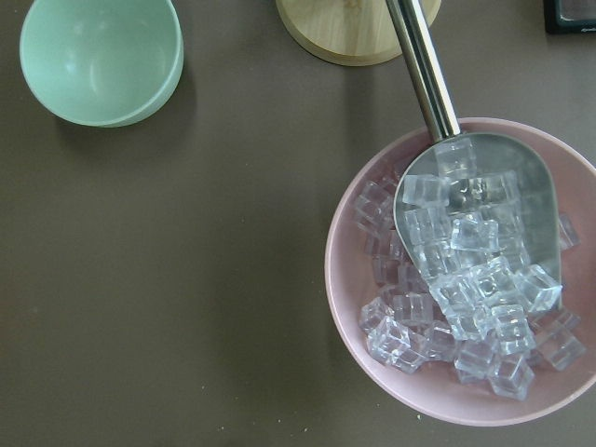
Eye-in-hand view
Measured in 3D, the distance from the surface at column 487, row 97 to the surface at column 172, row 339 is 0.352 m.
The surface at column 353, row 81 sits 0.387 m from the camera.
The surface at column 121, row 311 lies at roughly 0.392 m from the camera.
The additional distance from the camera to the surface at column 123, row 347, beyond the surface at column 397, row 167, is 0.092 m.
The surface at column 172, row 339 has a depth from the camera of 0.387 m.
